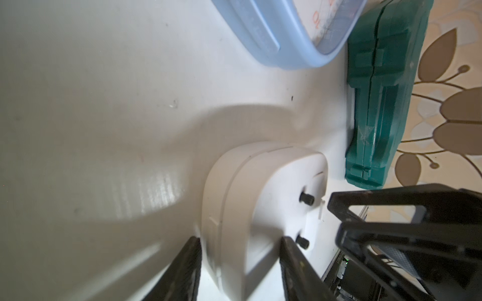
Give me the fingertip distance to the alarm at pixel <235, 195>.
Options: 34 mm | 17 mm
34 mm
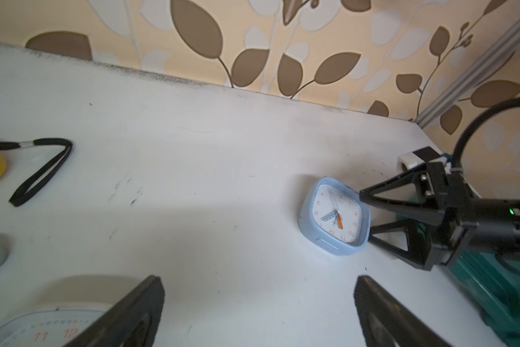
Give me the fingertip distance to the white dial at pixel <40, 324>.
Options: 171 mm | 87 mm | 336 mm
171 mm
